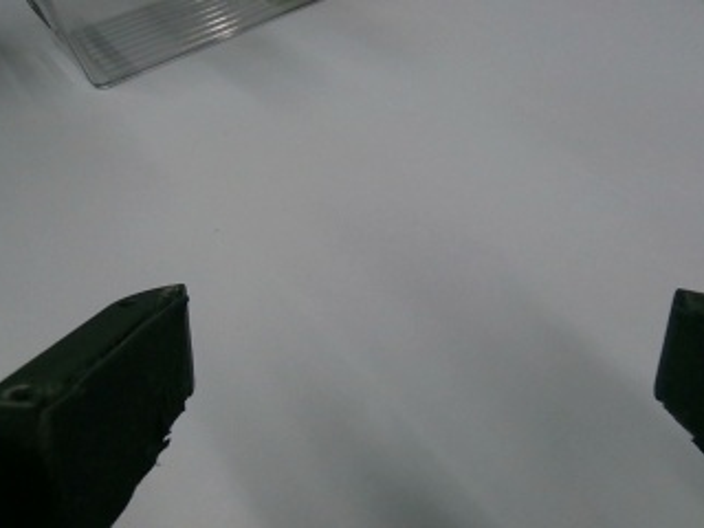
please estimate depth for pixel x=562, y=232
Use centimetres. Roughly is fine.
20
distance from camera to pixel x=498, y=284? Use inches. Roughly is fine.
8
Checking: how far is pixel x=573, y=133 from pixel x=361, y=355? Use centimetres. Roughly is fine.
17
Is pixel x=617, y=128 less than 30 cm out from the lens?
yes
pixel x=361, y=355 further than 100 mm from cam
yes
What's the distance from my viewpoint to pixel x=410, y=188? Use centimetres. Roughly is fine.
23
